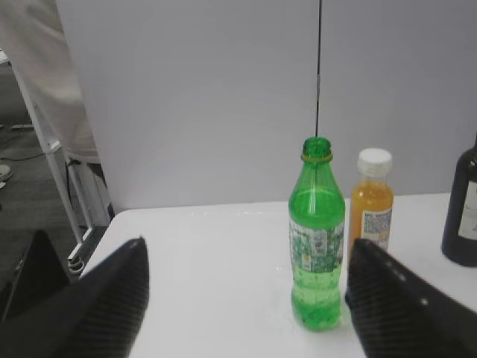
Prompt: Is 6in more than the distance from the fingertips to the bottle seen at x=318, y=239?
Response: no

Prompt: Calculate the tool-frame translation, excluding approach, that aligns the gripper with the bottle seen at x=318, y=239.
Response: 3.1in right, 5.2in down

